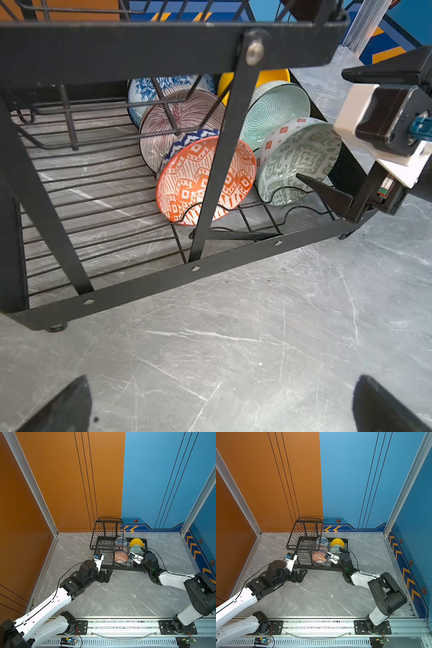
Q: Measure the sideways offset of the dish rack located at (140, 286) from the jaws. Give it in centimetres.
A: 7.8 cm left
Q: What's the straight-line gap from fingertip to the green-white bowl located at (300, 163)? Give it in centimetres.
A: 31.8 cm
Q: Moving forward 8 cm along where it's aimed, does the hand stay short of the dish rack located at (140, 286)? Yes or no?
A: yes
